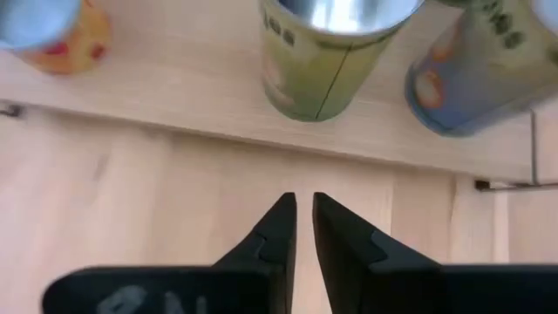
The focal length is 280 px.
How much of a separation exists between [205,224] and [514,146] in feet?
0.755

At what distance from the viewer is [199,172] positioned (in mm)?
228

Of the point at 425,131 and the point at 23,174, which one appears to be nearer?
the point at 425,131

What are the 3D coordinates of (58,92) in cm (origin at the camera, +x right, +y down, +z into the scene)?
(-15.3, -4.5, 19.2)

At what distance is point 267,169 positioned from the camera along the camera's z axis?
229 mm

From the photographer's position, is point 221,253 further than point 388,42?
Yes

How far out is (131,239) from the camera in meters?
0.217

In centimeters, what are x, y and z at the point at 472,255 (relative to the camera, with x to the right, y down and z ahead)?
(15.2, 7.8, 22.0)

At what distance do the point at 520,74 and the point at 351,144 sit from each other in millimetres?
93

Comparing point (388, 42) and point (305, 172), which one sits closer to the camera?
point (388, 42)

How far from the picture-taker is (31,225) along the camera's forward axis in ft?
0.714

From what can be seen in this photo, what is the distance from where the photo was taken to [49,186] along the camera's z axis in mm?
223

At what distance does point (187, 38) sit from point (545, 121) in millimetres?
267

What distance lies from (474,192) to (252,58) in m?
0.207

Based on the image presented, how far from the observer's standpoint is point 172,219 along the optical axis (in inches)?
8.69

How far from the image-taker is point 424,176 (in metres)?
0.230

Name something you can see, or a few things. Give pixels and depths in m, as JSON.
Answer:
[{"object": "green can", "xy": [324, 60], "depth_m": 0.115}]

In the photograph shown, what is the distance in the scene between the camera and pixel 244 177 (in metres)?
0.228
